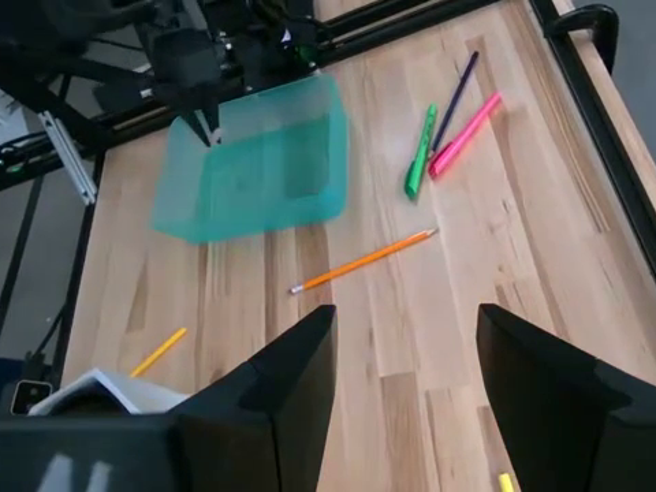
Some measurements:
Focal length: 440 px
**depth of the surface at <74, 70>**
The surface at <74, 70> lies at roughly 674 mm from the camera.

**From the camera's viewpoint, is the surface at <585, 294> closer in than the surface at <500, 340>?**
No

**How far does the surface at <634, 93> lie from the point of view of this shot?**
The camera sees the surface at <634, 93> at a depth of 1379 mm.

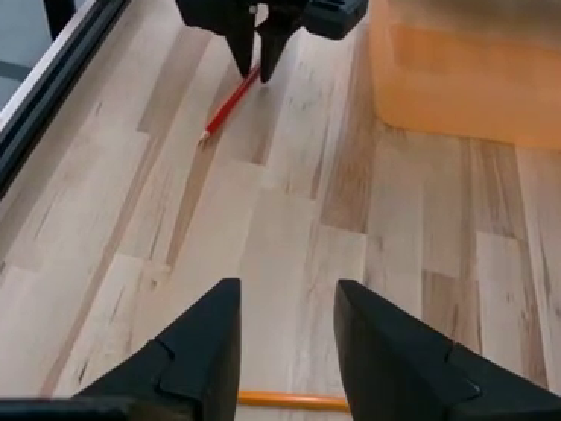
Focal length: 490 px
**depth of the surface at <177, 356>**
The surface at <177, 356> lies at roughly 69 mm from the camera.

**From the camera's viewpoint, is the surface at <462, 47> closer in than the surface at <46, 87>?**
No

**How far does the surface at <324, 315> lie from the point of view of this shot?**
The camera sees the surface at <324, 315> at a depth of 344 mm.

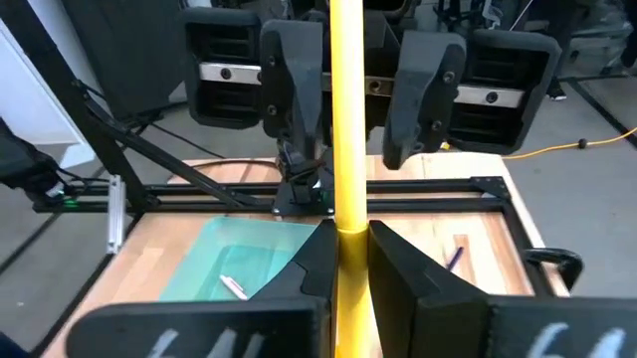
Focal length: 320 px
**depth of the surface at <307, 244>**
The surface at <307, 244> lies at roughly 85 mm from the camera.

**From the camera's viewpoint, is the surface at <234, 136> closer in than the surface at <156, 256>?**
No

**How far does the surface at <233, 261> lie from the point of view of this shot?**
The camera sees the surface at <233, 261> at a depth of 578 mm.

